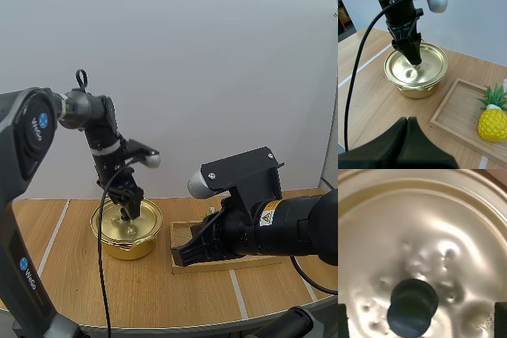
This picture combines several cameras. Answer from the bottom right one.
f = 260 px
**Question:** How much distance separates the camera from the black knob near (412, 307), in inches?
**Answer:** The camera is 5.2 inches from the black knob near (412, 307).

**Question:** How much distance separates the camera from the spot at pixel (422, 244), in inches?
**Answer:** The camera is 6.3 inches from the spot at pixel (422, 244).

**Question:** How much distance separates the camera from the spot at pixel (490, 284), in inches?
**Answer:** The camera is 6.2 inches from the spot at pixel (490, 284).

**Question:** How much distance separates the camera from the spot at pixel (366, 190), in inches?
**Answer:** The camera is 6.2 inches from the spot at pixel (366, 190).

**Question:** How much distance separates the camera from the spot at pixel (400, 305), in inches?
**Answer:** The camera is 5.2 inches from the spot at pixel (400, 305).

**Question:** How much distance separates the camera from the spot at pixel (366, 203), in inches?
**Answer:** The camera is 6.3 inches from the spot at pixel (366, 203).

